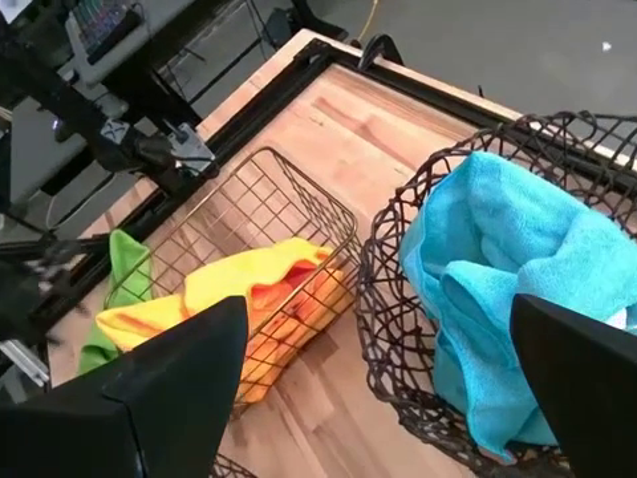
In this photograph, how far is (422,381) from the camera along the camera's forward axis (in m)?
0.402

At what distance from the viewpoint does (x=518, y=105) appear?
163.8cm

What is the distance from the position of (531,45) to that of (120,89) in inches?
64.28

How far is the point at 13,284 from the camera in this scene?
1.637 ft

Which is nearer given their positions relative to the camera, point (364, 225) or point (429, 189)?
point (429, 189)

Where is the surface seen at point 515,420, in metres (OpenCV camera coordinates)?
(0.138, 0.127, 0.292)

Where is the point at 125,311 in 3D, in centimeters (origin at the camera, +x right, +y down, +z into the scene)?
(-19.1, 7.2, 43.8)

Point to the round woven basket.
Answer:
(601, 133)

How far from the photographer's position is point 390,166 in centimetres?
59.4

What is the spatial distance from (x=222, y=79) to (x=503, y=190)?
9.485 ft

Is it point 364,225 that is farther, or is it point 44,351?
point 44,351

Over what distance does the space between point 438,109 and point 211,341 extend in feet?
1.937

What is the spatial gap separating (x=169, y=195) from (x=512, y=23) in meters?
1.829

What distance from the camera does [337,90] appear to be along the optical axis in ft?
2.443

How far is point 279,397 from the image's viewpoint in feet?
1.611

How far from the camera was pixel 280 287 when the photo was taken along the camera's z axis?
0.447 metres

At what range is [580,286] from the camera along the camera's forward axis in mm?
250

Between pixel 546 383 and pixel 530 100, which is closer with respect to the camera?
pixel 546 383
